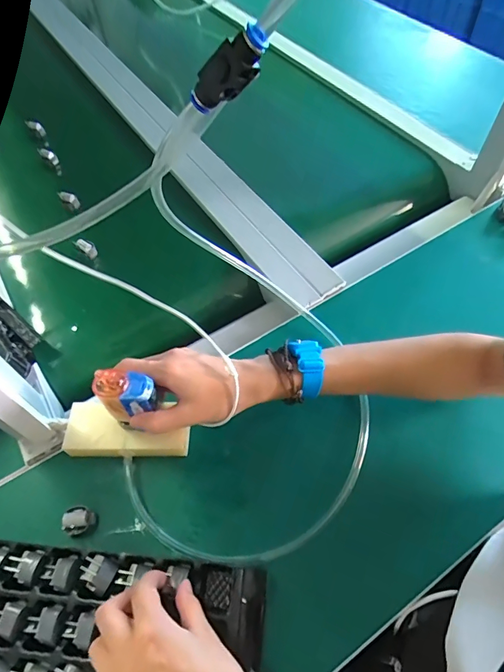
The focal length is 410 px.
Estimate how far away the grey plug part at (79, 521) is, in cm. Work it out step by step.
Opposite edges: (61, 521), (97, 521)
Physical size ≈ 3.4 cm
Apparent size = 97 − 61 = 36 px
Distance from the camera = focal length × physical size ÷ apparent size = 410 × 3.4 ÷ 36 = 38.7 cm
